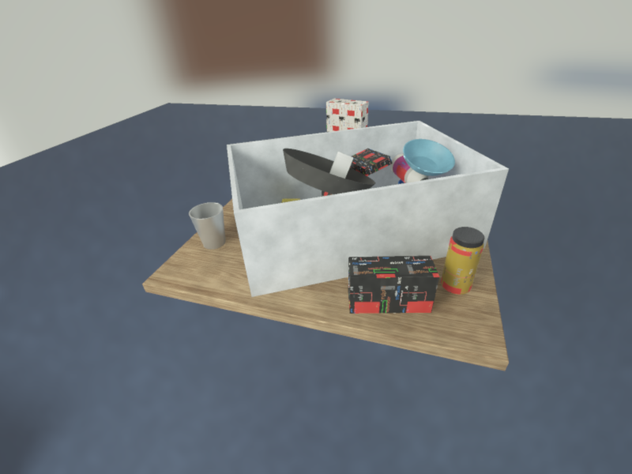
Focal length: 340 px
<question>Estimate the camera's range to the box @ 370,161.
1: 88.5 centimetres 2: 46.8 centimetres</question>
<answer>1</answer>
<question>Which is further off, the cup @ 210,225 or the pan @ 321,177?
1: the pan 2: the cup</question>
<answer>2</answer>
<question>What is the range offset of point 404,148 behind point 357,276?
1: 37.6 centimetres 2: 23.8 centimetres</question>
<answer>2</answer>
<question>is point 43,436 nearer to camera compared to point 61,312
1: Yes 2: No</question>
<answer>1</answer>
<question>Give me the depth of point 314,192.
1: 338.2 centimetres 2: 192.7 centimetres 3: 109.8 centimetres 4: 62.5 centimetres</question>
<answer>3</answer>
